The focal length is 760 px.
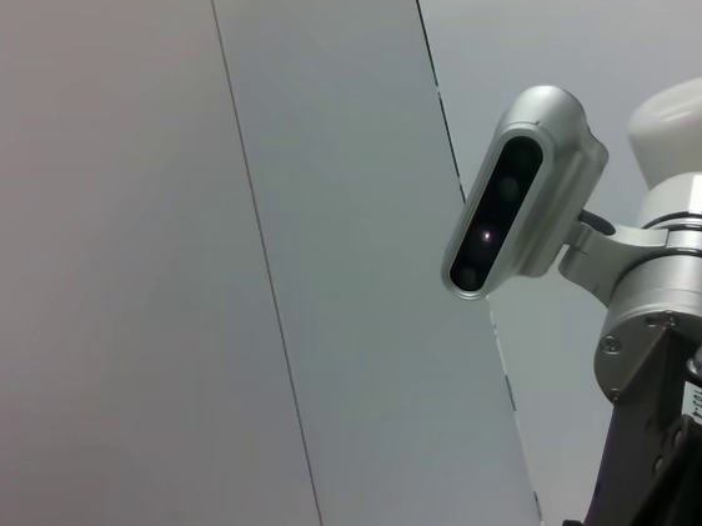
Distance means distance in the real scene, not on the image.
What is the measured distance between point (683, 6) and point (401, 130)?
1.017 feet

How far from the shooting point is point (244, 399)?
1.981ft

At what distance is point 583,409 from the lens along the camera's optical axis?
2.937 feet

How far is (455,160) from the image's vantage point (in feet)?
3.14

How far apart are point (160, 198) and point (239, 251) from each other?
0.09 m

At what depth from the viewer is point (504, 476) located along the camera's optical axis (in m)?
0.90

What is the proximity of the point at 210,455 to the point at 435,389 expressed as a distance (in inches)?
12.90

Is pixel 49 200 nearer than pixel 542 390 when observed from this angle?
Yes

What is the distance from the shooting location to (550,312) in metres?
0.91

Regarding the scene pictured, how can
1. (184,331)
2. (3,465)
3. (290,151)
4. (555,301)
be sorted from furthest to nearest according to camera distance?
(555,301)
(290,151)
(184,331)
(3,465)

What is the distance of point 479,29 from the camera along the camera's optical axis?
2.944 feet

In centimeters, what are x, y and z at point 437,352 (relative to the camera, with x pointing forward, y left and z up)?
(84.5, -9.6, -10.0)

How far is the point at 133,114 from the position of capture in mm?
578

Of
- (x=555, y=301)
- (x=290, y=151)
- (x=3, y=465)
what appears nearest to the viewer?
(x=3, y=465)

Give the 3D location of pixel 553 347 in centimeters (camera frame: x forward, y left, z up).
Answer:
(90.9, -23.9, -10.0)

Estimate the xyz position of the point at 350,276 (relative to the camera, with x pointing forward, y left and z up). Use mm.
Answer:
(754, 1, -14)

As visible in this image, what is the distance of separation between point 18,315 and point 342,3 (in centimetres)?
52.2

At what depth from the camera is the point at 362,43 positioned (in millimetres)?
851

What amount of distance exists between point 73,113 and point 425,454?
0.48 m

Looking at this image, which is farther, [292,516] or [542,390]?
[542,390]

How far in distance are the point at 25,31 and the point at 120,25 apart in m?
0.09

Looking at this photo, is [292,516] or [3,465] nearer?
[3,465]

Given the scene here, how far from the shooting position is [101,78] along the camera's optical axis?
1.844 ft
